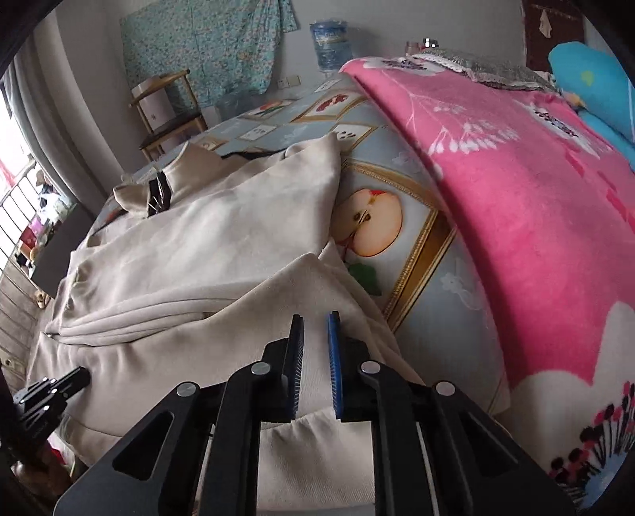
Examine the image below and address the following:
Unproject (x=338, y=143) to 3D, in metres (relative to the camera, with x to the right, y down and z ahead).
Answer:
(0.027, -0.136, 0.254)

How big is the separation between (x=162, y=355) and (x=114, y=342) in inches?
2.69

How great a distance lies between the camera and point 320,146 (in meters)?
0.241

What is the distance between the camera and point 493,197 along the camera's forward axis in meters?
0.165

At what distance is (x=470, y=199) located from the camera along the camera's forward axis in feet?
0.602

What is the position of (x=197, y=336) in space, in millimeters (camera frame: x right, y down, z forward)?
(-77, 48, 142)

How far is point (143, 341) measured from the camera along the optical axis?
0.504 feet

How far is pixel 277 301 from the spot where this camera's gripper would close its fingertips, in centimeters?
2.7

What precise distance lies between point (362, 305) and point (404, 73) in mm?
546

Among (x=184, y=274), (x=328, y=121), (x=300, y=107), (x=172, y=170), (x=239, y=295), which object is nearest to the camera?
(x=239, y=295)

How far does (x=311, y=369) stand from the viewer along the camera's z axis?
112 mm

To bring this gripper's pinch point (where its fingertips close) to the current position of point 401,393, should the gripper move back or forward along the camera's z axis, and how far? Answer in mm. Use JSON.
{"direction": "back", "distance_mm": 66}

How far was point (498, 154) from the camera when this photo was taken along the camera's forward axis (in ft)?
0.593

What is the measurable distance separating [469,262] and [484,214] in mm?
64

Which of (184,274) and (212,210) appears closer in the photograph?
(184,274)

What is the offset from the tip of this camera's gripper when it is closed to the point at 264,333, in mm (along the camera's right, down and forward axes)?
(-29, 2, -1)

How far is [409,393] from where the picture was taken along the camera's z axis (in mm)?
63

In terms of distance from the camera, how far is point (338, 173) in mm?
212

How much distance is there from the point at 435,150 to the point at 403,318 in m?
0.206

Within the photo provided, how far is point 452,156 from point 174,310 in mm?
292

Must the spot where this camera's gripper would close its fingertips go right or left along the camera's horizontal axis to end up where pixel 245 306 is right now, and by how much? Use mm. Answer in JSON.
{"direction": "left", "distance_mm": 40}

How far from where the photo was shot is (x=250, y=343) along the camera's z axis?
0.129m

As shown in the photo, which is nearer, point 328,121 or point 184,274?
point 184,274

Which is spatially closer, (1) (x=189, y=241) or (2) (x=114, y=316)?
(2) (x=114, y=316)

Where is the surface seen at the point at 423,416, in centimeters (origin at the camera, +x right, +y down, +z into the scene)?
(3.5, 5.0, 6.2)

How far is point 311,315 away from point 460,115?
0.325 meters

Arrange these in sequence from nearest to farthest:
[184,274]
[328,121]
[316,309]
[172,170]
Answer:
[316,309] < [184,274] < [172,170] < [328,121]
